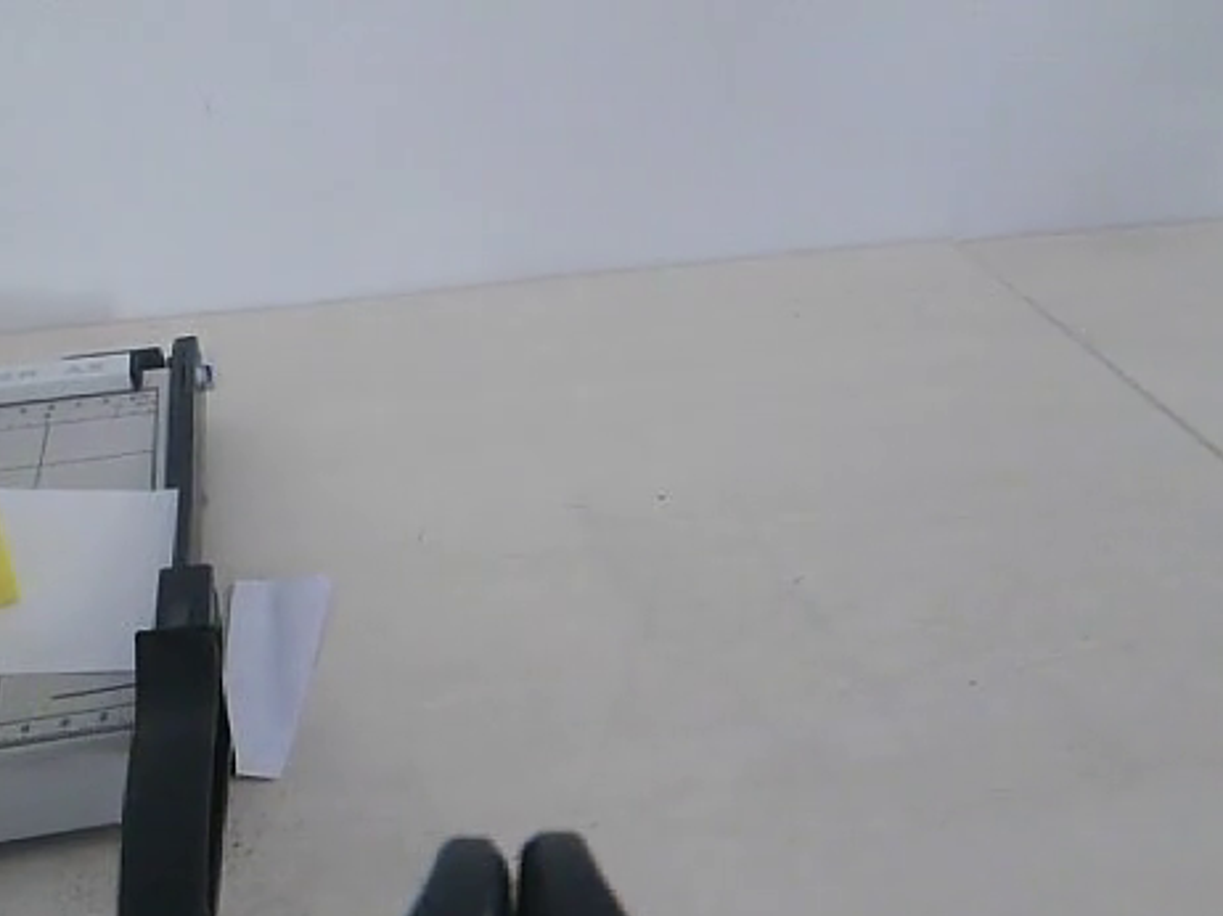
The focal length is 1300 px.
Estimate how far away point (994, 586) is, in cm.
44.1
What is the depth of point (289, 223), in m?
0.628
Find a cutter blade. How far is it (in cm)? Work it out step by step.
Position in the image: (178, 742)
Endpoints: (136, 667), (221, 674)
Size in the image = √((221 - 136)² + (674 - 667)²) = 85 px
Actual size ≈ 2.0 cm
Distance = focal length × actual size / size in the image = 1300 × 2.0 / 85 = 30.6 cm
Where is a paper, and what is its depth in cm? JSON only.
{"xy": [75, 575], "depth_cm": 40.6}
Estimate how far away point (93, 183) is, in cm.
60.4
